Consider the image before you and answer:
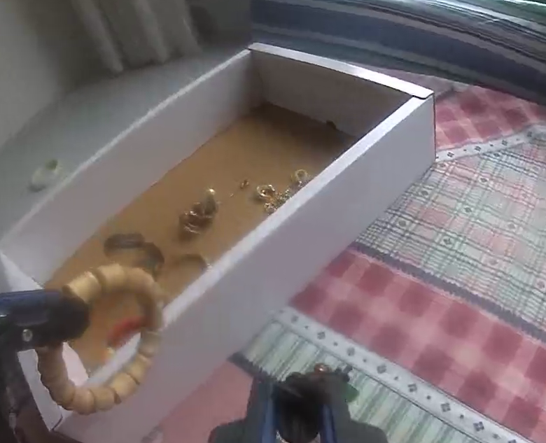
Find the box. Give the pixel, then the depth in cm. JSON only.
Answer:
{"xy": [352, 182], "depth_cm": 39.6}

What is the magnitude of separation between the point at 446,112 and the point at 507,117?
8.7 centimetres

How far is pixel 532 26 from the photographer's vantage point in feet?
1.509

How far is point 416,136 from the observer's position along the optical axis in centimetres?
43.5

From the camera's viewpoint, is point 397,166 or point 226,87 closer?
point 397,166

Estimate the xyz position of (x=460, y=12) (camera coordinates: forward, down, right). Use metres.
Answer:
(0.525, -0.309, 0.260)

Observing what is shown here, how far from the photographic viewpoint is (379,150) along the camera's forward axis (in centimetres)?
39.9

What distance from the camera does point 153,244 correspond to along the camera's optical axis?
1.714ft

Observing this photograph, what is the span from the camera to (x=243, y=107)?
0.651 meters

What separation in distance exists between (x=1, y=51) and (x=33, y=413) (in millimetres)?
941

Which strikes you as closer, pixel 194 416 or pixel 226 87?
pixel 194 416

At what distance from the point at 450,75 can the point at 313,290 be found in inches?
16.47

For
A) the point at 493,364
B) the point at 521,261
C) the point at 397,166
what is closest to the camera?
the point at 493,364

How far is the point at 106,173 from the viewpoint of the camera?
1.793ft

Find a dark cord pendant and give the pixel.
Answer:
(303,409)

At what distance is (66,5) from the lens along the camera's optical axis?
0.979 metres

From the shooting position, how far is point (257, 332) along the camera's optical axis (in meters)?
0.403

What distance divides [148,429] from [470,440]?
28.6 cm

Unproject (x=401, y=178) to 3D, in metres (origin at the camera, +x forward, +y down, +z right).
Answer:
(0.454, -0.048, 0.139)
